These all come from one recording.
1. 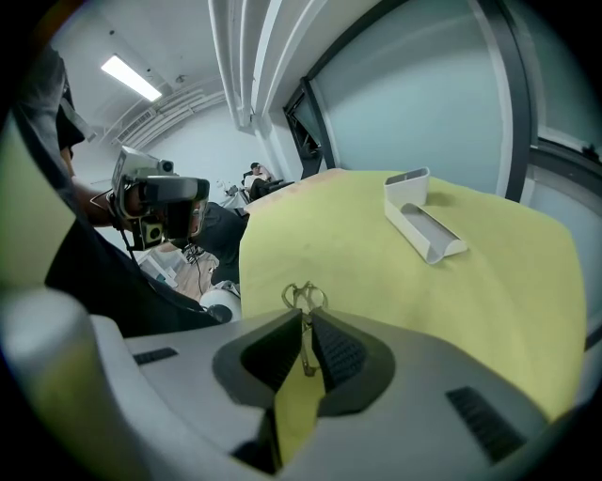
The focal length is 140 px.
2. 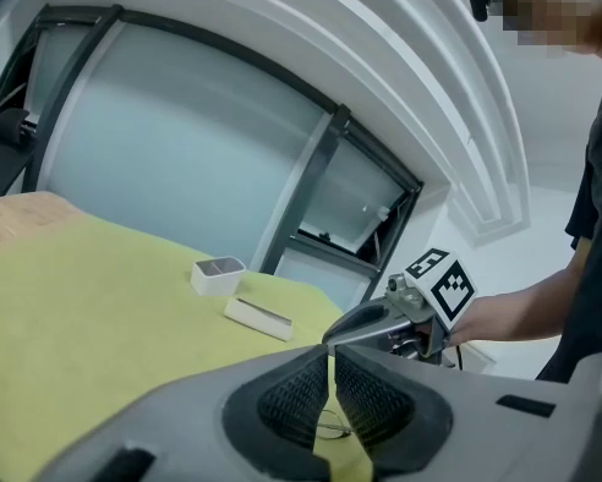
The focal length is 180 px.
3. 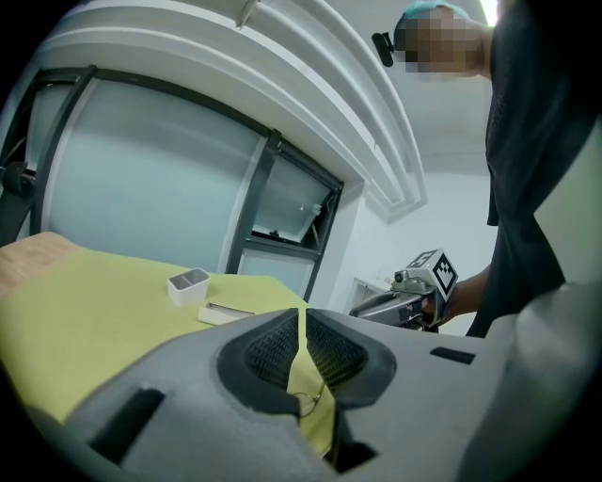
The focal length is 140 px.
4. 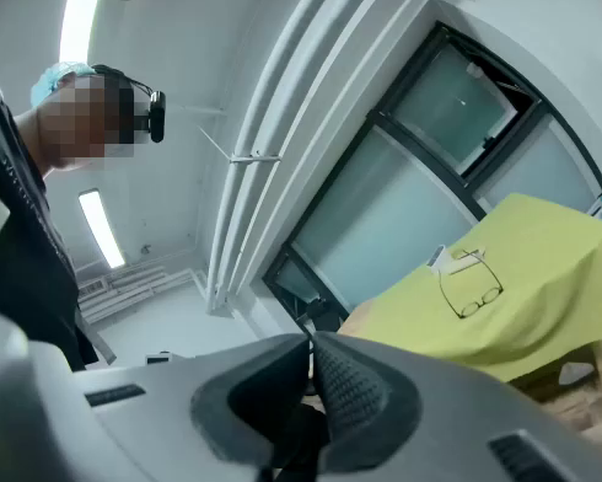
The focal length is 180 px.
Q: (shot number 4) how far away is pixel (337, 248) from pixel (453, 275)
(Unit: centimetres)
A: 133.6 cm
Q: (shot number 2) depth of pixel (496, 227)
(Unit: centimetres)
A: 134.4 cm
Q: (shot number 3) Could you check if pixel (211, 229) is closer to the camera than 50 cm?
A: no
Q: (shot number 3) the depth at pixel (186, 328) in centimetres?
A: 27.0 cm
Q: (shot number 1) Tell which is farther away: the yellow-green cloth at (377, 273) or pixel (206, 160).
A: pixel (206, 160)
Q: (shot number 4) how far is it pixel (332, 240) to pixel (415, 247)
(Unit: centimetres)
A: 83.6 cm
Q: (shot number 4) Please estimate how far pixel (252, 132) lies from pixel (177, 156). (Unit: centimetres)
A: 165.2 cm
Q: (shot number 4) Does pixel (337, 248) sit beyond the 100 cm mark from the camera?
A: yes
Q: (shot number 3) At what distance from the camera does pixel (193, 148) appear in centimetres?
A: 72.0 cm
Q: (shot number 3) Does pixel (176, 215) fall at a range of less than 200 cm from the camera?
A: yes
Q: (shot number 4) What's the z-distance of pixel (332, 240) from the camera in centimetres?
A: 193.5 cm
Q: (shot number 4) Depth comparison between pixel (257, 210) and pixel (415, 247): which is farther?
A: pixel (257, 210)
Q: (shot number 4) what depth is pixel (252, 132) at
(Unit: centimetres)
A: 100.4 cm
